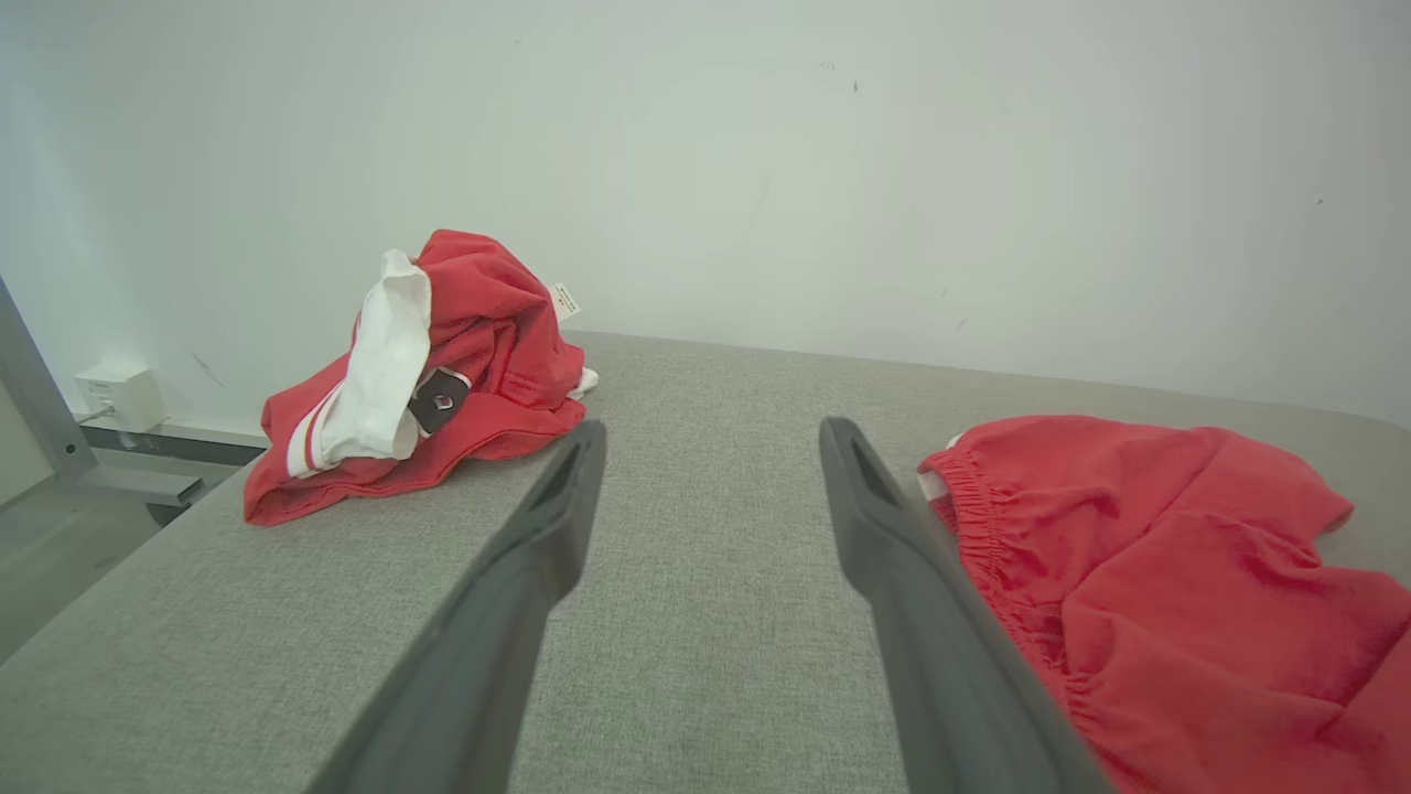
depth from camera, the grey cushion located at column 189, row 687 vs the garment located at column 458, row 376: closer
Carrying the grey cushion located at column 189, row 687 to the garment located at column 458, row 376 means a horizontal move to the right in the frame.
For the grey cushion located at column 189, row 687 versus the garment located at column 458, row 376 in the camera frame, the vertical direction is down.
